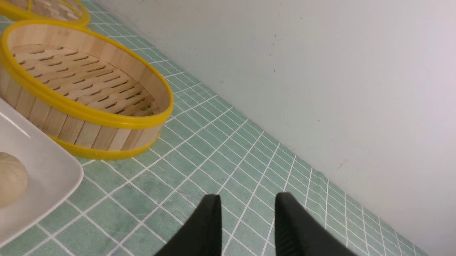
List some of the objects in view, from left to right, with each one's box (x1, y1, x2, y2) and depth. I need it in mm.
- round wooden basket: [0, 20, 173, 159], 452 mm
- beige round object: [0, 152, 27, 208], 270 mm
- white plastic tray: [0, 98, 83, 248], 328 mm

